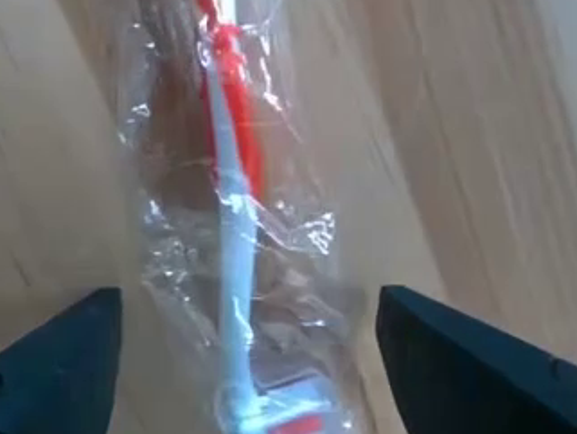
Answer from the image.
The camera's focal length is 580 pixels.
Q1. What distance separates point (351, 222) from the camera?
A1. 0.104 meters

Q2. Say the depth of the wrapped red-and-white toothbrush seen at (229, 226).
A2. 0.098 meters

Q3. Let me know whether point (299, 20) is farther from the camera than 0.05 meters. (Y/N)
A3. Y

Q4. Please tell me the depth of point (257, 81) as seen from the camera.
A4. 0.093 meters

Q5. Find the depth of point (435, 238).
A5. 0.108 meters

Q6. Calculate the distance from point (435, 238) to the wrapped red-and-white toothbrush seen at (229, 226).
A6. 0.037 meters

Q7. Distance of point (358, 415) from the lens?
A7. 0.114 meters

